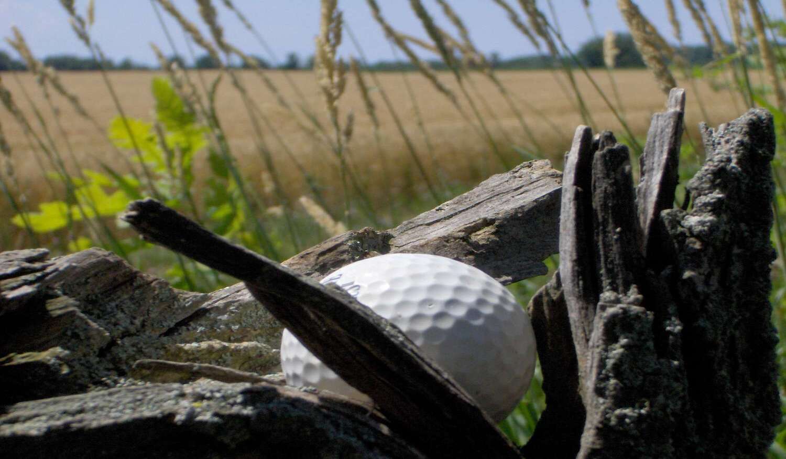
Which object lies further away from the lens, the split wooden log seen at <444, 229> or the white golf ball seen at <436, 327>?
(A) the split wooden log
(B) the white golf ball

A

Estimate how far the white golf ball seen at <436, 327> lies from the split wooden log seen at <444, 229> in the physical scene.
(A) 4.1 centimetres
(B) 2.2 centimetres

A

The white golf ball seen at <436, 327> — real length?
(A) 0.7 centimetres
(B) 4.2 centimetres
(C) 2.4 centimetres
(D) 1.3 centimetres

B

